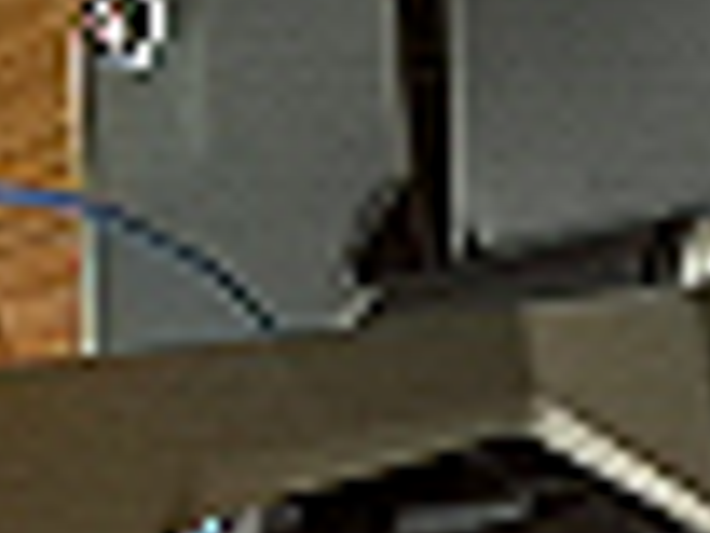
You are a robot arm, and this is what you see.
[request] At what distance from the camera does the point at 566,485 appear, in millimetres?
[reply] 335 mm, roughly.
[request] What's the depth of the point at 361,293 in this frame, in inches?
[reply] It's 20.3 in away.
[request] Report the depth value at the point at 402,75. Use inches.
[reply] I'd estimate 22.4 in.
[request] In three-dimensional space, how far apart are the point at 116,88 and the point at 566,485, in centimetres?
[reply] 43.5 cm or so.
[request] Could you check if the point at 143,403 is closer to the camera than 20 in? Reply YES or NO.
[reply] YES.
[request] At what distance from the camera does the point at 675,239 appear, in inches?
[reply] Estimated at 15.7 in.
